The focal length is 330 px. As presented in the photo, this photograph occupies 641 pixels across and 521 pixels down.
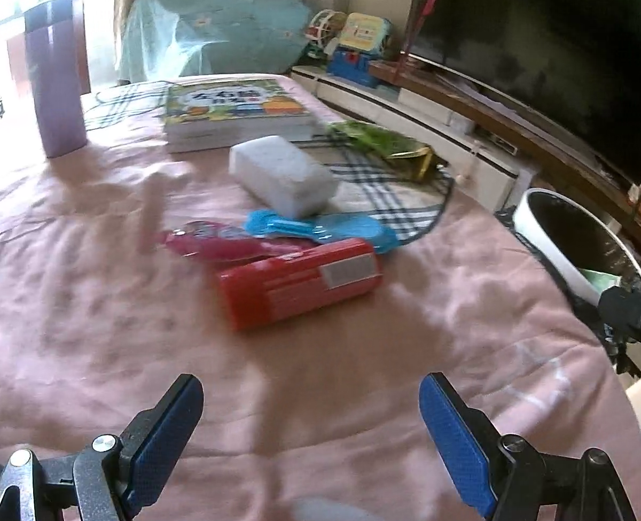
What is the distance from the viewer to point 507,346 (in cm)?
18.8

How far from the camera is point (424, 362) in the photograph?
172 mm

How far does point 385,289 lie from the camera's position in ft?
0.678

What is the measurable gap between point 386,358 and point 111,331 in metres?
0.153

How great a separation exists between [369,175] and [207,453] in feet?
0.894

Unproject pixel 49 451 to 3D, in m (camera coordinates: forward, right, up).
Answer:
(0.097, -0.130, -0.088)

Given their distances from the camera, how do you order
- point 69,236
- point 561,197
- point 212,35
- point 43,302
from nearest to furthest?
point 43,302
point 69,236
point 561,197
point 212,35

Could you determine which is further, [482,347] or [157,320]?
[482,347]

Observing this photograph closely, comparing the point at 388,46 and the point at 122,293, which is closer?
the point at 122,293

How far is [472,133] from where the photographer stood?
1.084 meters

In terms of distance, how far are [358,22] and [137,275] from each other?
154.9 centimetres

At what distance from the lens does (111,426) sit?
4.58 inches

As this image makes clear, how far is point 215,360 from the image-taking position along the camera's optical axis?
0.154 meters

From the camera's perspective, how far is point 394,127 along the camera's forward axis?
3.967 feet

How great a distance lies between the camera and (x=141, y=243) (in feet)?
0.663

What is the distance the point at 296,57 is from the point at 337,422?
172.4cm

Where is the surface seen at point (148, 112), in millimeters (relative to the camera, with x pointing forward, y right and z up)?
(378, -232, 209)

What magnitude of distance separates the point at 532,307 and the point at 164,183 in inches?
12.32

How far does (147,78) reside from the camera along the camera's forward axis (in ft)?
4.847

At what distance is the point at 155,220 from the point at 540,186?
1144 millimetres

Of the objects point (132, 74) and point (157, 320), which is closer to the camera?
point (157, 320)

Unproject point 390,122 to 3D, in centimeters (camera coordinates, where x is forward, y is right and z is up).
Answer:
(121.3, 27.9, 55.0)

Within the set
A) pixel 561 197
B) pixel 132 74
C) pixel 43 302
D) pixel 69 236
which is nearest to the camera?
pixel 43 302
